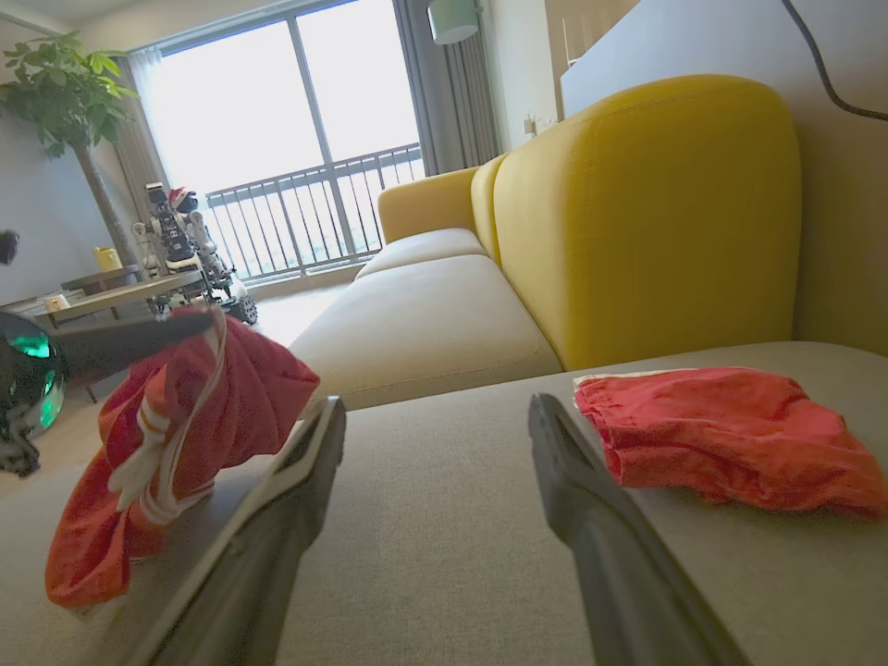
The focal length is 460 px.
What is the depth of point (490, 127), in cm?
347.6
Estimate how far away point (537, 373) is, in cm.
72.9
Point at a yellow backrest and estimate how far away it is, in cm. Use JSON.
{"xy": [642, 213], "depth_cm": 58.5}
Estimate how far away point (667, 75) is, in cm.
87.8
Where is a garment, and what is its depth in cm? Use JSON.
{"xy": [179, 417], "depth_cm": 30.3}
